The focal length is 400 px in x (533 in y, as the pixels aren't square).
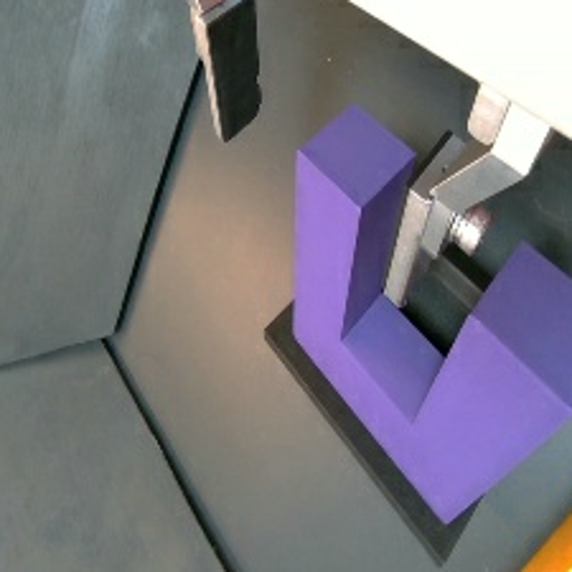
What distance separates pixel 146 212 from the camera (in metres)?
0.321

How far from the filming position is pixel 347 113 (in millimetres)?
147

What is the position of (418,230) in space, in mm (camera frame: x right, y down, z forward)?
(39, -12, 115)

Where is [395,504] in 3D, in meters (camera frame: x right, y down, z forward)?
(0.051, 0.076, 0.184)

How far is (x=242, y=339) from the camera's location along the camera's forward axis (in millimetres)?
281

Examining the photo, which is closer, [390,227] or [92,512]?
[390,227]

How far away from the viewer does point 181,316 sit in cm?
31.7

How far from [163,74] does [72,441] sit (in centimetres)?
23.8

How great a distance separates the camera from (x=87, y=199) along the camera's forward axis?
1.031 ft

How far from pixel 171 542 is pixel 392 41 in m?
0.298

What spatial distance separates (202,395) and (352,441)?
0.149 meters

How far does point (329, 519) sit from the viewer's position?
0.248 metres

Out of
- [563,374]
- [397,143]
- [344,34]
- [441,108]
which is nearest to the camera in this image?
[563,374]

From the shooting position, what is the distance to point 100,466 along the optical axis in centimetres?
32.7

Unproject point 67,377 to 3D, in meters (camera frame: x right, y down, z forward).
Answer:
(-0.198, 0.062, 0.361)

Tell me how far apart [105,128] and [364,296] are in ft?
0.753

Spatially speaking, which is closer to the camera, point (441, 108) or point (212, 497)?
point (441, 108)

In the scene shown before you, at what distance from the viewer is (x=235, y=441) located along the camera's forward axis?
29.0cm

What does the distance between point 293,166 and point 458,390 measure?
0.515 ft

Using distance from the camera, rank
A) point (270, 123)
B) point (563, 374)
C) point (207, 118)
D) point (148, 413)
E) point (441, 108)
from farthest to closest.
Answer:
1. point (148, 413)
2. point (207, 118)
3. point (270, 123)
4. point (441, 108)
5. point (563, 374)

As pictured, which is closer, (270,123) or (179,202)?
(270,123)

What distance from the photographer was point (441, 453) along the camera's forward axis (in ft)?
0.503

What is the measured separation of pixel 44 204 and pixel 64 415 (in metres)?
0.137
